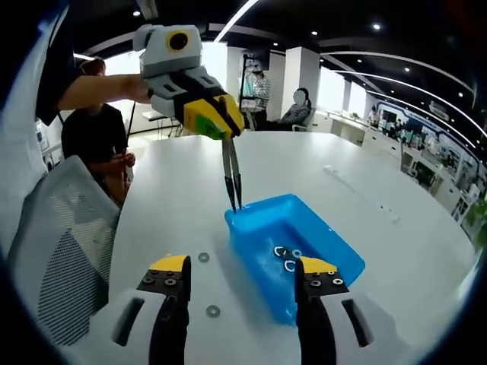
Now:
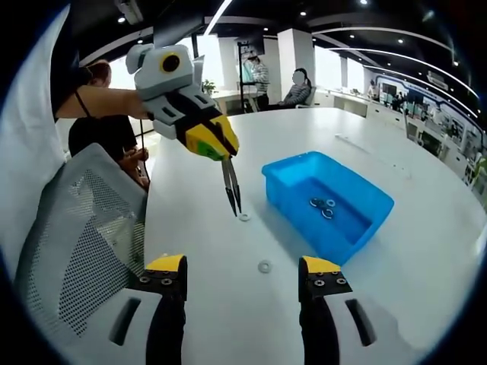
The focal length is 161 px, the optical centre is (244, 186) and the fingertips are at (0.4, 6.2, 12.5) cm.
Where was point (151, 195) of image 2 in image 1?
[126, 207]
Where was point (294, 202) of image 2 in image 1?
[255, 252]
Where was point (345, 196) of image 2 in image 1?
[315, 246]
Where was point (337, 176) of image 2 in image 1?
[310, 225]
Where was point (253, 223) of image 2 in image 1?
[210, 265]
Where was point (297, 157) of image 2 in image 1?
[270, 199]
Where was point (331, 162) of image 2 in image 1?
[306, 209]
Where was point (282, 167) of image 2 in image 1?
[250, 212]
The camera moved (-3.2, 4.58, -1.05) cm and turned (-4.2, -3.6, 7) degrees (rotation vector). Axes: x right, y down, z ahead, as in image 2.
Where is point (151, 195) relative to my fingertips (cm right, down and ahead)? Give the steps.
Same point in image 1: (126, 207)
Lens distortion: too large to triangulate
Depth by eye ≈ 28.2 cm
Right of the camera ≈ -18.7 cm
Down from the camera ≈ 1.8 cm
Offset = (right, down, depth) − fingertips = (-18.7, 1.8, 28.2) − (0.4, 6.2, 12.5) = (-19.1, -4.4, 15.7) cm
Between the fingers? no
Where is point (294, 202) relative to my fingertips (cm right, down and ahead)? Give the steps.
Same point in image 1: (255, 252)
Lens distortion: too large to triangulate
Depth by eye ≈ 18.0 cm
Right of the camera ≈ 5.8 cm
Down from the camera ≈ 1.9 cm
Offset = (right, down, depth) − fingertips = (5.8, 1.9, 18.0) − (0.4, 6.2, 12.5) = (5.4, -4.3, 5.5) cm
Between the fingers? no
